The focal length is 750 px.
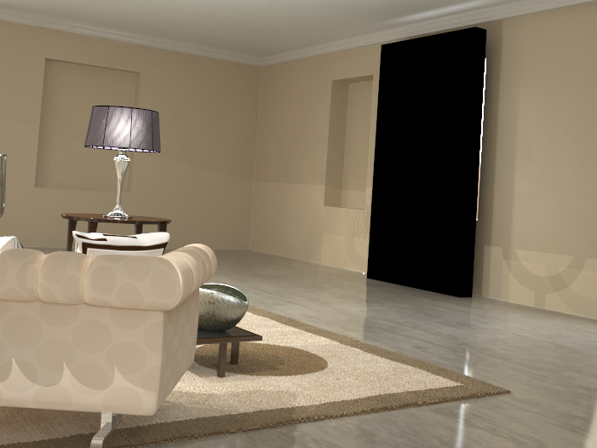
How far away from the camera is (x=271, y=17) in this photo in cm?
698

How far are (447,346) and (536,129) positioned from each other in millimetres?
2417

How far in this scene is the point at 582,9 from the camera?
532 cm

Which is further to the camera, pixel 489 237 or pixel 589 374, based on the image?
pixel 489 237

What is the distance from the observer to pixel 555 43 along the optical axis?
217 inches

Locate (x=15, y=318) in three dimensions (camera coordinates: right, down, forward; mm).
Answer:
(-710, 234, 1950)

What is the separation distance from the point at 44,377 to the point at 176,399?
2.42 ft

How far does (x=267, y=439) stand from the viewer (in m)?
2.32

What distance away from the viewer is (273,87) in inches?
350

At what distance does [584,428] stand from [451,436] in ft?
1.70

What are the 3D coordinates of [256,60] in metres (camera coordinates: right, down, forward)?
(-0.51, -1.99, 9.05)

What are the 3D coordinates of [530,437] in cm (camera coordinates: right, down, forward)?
(75, 69, 250)

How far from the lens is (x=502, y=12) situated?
5888 mm

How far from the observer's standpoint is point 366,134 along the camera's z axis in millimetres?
7756

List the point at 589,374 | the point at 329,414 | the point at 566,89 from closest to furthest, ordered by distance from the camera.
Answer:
1. the point at 329,414
2. the point at 589,374
3. the point at 566,89

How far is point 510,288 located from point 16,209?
4.89 meters

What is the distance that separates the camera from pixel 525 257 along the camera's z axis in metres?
5.74

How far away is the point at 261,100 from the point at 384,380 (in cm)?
644

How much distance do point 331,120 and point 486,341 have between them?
13.9 feet

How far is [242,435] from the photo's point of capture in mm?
2346

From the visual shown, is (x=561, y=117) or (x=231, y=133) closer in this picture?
(x=561, y=117)

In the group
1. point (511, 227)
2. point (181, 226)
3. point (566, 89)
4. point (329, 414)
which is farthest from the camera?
point (181, 226)

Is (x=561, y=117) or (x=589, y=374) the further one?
(x=561, y=117)
